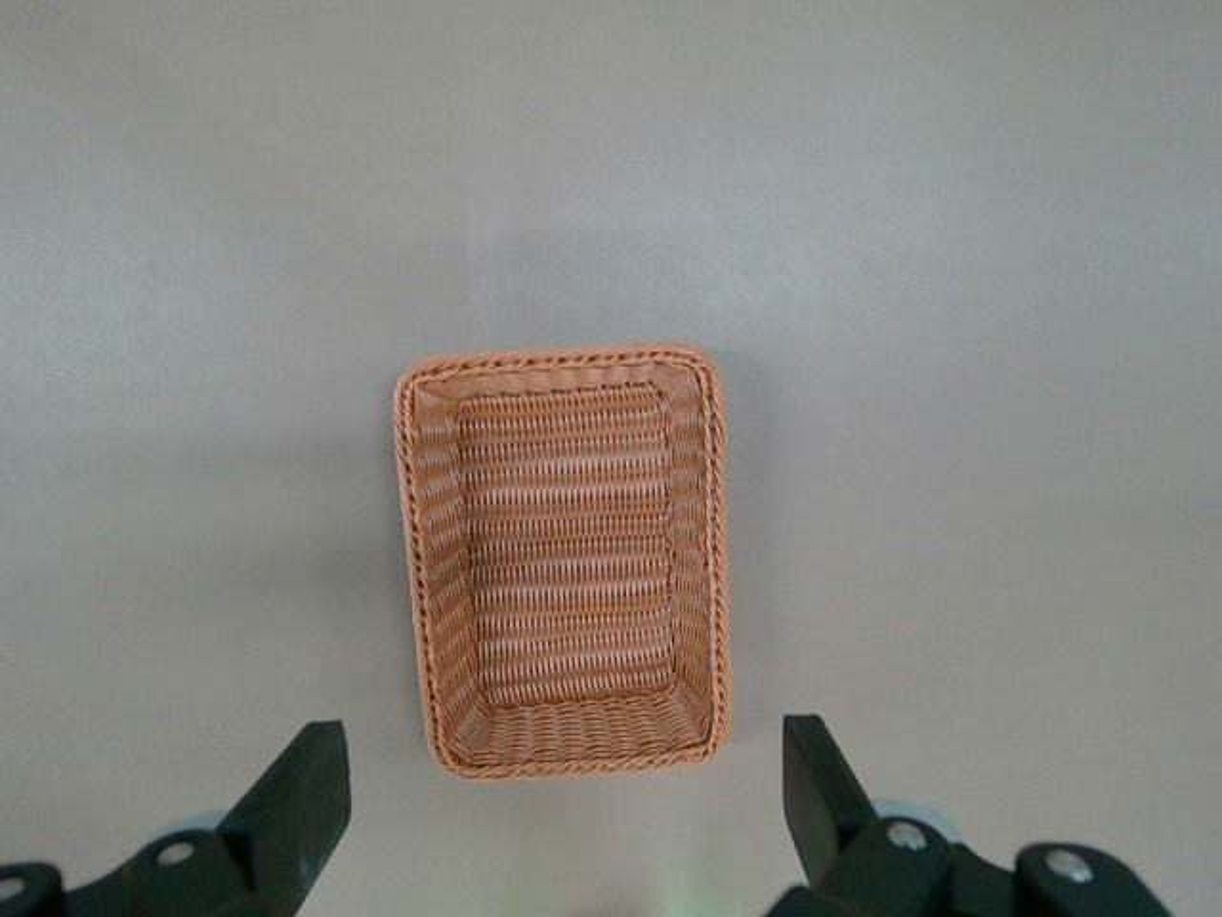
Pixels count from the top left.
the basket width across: 24.2 centimeters
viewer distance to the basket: 61.2 centimeters
